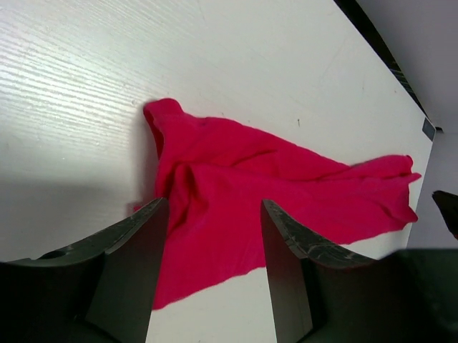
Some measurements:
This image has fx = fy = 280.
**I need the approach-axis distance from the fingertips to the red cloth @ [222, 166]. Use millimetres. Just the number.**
92

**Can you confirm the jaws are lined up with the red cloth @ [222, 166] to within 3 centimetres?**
Nope.

